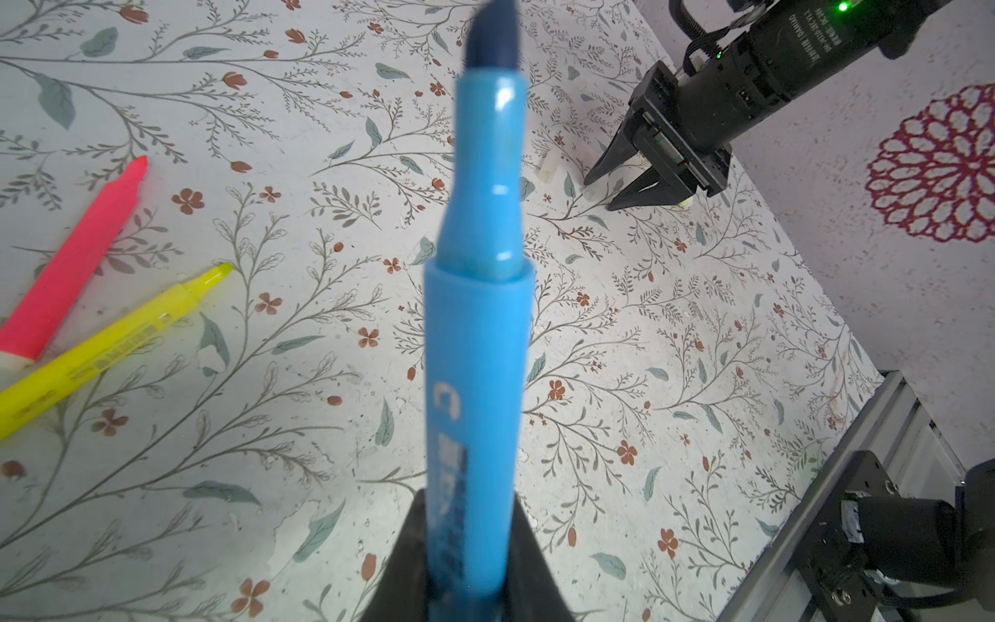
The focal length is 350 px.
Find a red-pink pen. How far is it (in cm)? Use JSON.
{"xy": [60, 275], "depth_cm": 17.2}
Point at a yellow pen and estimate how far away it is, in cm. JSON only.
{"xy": [140, 320], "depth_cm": 17.7}
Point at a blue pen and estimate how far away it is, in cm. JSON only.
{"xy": [461, 497], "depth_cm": 5.3}
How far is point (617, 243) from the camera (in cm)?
36.4
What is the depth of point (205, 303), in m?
0.202
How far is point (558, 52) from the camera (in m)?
0.460
